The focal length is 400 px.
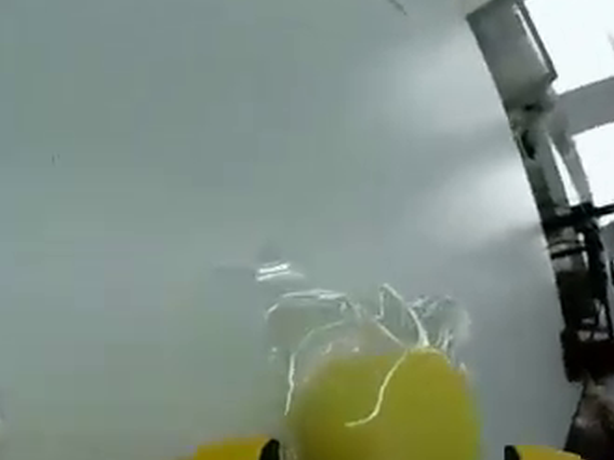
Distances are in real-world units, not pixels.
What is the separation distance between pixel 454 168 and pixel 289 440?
0.968ft

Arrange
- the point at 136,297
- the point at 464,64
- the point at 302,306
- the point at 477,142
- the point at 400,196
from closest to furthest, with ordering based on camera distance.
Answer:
the point at 136,297, the point at 302,306, the point at 400,196, the point at 477,142, the point at 464,64

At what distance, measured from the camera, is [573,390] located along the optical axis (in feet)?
1.85

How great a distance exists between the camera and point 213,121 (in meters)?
0.15

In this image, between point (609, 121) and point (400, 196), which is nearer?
point (400, 196)

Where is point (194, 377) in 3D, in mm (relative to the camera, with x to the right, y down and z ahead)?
(-37, 44, 114)

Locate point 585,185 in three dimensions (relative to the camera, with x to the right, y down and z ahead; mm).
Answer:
(2817, -515, 3305)

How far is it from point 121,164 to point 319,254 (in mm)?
94

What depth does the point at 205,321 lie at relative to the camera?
0.12 m

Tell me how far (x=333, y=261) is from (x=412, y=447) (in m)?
0.09

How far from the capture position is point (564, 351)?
0.55m

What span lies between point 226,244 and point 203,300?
2.3cm

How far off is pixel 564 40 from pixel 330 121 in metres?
4.77

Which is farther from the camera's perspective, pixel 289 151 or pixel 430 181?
pixel 430 181

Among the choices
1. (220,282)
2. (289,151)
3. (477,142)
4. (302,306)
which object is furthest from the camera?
(477,142)

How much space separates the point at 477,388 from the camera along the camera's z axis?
25.5cm

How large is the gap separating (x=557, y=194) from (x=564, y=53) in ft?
9.86

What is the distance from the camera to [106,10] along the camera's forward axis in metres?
0.12

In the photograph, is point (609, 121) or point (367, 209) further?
point (609, 121)

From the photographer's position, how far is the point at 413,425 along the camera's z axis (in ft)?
0.40

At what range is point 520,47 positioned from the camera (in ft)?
3.66

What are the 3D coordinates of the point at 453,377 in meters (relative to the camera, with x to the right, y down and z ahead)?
(0.059, 0.061, 0.146)

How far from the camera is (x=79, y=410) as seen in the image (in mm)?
84
